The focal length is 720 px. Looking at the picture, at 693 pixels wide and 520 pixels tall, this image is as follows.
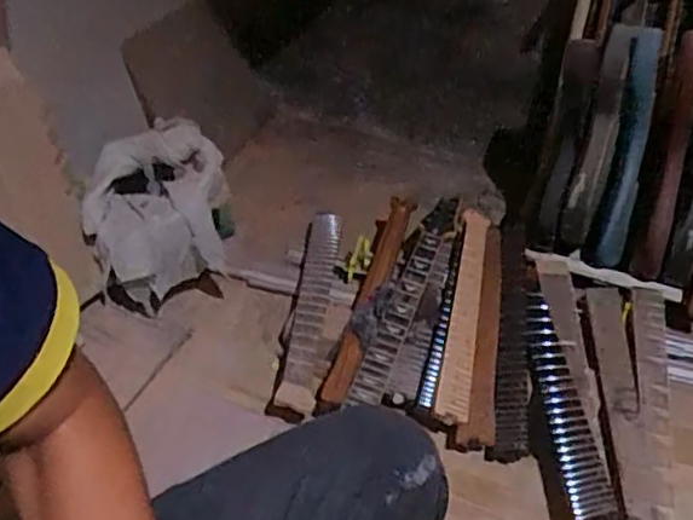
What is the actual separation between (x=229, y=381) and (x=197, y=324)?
13.8 cm

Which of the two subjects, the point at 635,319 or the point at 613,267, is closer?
the point at 635,319

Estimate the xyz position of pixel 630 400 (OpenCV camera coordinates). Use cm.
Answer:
(46.9, 23.3, 119.4)

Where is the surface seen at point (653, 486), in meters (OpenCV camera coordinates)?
(0.465, 0.343, 1.093)

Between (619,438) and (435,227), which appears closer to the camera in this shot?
(619,438)

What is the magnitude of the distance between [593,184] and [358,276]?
52.2 centimetres

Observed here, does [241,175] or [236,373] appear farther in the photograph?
[241,175]

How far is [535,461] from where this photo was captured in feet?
3.826

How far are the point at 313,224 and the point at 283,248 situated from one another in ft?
0.276

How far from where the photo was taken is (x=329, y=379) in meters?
1.213

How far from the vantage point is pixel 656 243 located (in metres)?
1.416

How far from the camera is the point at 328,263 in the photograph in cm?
149.4

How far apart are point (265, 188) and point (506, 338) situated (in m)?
0.659

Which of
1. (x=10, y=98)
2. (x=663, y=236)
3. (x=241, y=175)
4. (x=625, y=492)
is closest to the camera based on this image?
(x=625, y=492)

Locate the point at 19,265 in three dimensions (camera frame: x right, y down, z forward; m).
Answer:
(-0.172, 0.003, 0.380)

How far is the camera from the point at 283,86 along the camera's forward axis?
6.141 ft

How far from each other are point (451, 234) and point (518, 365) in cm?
29.6

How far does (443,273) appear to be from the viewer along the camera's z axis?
136.0 centimetres

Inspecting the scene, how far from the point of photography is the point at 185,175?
1.355 metres

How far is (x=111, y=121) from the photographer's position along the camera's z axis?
1340 mm

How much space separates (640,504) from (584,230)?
62.6 centimetres

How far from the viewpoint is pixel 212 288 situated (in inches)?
58.06

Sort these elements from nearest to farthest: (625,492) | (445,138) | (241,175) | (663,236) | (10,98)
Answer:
(625,492)
(10,98)
(663,236)
(241,175)
(445,138)
